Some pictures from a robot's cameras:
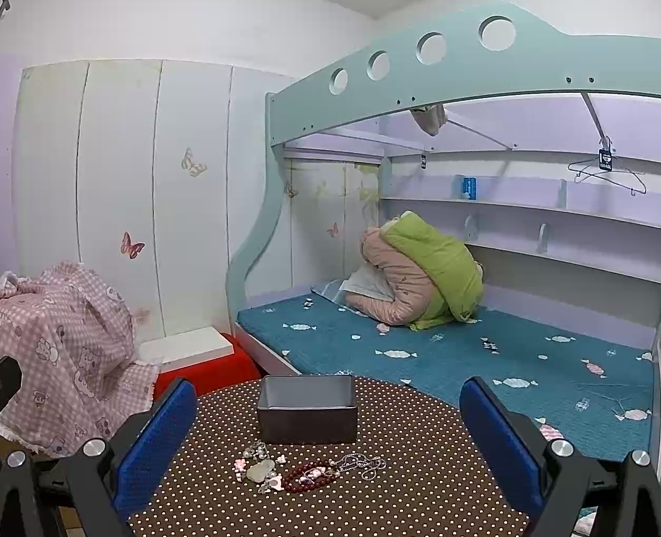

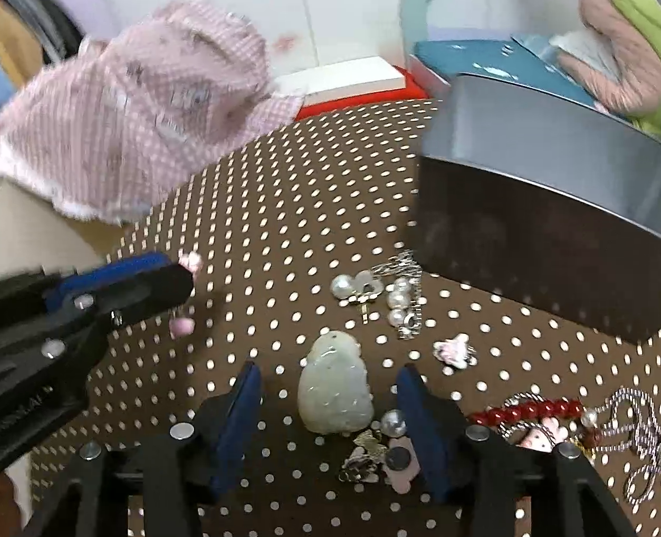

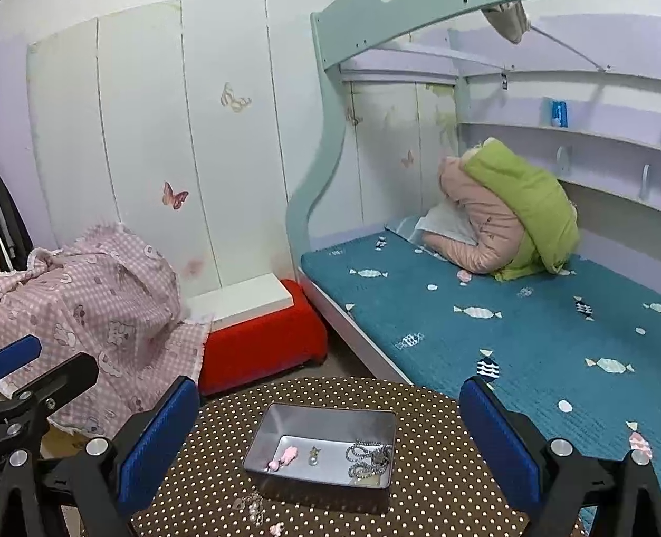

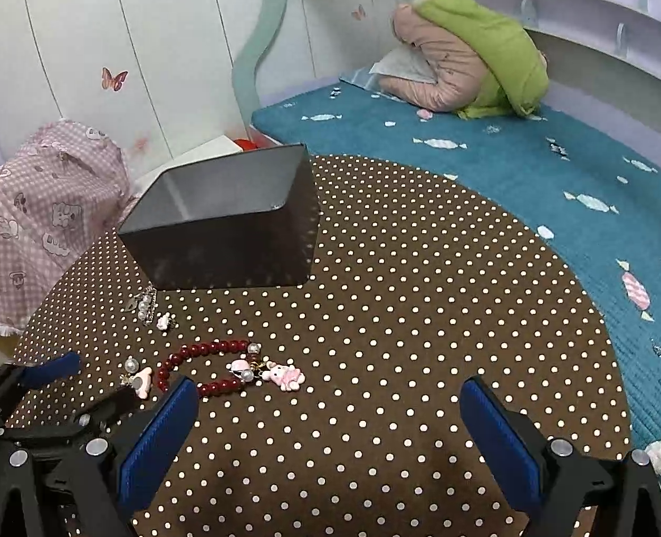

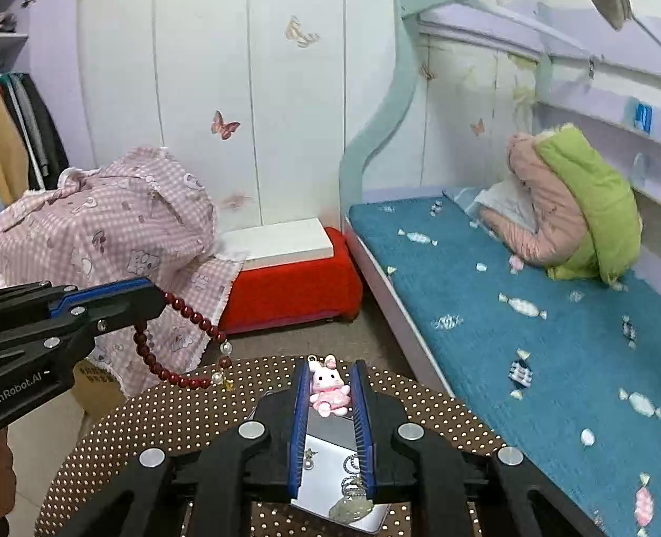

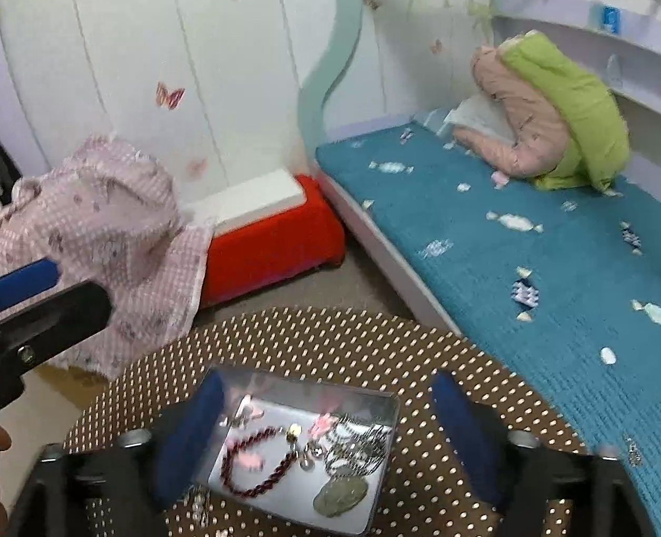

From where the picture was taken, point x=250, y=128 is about 127.1 cm away.
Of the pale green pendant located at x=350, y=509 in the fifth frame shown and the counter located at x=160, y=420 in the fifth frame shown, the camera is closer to the pale green pendant.
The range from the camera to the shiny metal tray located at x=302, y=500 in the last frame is 20.0 cm.
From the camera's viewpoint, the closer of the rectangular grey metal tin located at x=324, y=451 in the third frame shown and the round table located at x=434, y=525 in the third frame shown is the round table.
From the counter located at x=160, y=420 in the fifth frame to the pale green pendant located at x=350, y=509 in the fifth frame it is 24.3 cm.
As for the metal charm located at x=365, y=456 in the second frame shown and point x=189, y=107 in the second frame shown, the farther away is point x=189, y=107 in the second frame shown.
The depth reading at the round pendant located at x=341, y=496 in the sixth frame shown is 19.5 cm.
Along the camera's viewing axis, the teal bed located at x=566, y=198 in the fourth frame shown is 68.2 cm out.
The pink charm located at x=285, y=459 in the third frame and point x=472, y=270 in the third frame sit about 115.6 cm from each other.
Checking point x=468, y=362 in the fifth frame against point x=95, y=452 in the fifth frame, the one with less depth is point x=95, y=452 in the fifth frame.
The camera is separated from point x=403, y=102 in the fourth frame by 123.8 cm.
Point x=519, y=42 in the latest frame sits 81.2 cm from the camera.
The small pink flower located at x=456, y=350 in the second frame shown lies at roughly 12.5 cm from the camera.
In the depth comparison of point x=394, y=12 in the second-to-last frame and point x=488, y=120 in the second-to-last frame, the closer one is point x=394, y=12 in the second-to-last frame.
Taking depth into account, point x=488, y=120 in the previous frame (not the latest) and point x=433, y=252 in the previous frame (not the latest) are 88.6 cm apart.
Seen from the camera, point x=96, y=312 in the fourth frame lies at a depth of 25.5 cm.
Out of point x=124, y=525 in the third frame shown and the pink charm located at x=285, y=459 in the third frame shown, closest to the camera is point x=124, y=525 in the third frame shown.
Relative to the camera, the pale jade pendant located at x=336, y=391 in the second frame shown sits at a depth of 11.4 cm.
